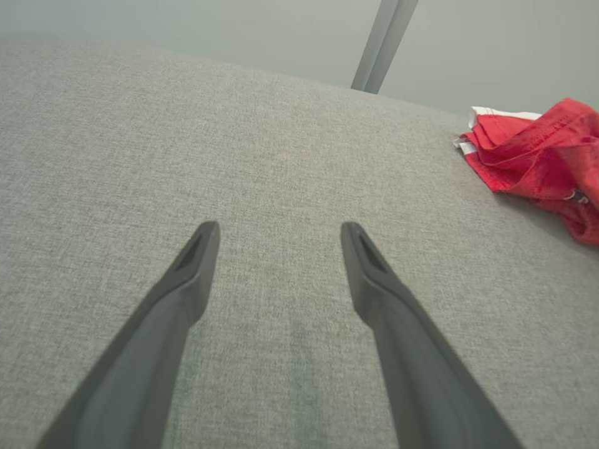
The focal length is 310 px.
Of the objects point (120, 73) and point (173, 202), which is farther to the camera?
point (120, 73)

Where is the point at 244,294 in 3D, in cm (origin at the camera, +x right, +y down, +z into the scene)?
(-2.5, 3.2, 14.2)

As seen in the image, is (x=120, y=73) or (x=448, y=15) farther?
(x=448, y=15)

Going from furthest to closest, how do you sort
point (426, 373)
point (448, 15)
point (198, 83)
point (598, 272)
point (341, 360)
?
point (448, 15) → point (198, 83) → point (598, 272) → point (341, 360) → point (426, 373)

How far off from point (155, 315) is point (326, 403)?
0.278 feet

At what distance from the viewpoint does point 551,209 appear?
0.252 metres

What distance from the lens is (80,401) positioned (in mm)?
52

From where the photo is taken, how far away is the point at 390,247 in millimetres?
184

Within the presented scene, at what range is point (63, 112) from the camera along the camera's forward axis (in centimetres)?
19.4

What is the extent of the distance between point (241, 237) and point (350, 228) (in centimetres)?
7.3

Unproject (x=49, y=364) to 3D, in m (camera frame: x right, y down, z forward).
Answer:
(-0.092, 0.052, 0.104)

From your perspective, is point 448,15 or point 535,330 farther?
point 448,15

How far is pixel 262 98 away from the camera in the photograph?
0.915 ft

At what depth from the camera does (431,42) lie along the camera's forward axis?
2.072 ft

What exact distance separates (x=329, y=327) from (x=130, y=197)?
0.401ft

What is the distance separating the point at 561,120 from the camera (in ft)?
0.766

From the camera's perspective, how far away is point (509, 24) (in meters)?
0.615

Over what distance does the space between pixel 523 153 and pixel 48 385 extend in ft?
1.050

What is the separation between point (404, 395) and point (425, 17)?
715 mm

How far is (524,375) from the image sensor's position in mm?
154

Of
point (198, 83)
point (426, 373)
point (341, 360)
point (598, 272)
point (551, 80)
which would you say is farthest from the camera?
point (551, 80)

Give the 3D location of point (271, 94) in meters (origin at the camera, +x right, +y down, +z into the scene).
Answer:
(-0.027, -0.123, 0.290)

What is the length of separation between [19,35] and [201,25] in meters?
0.367
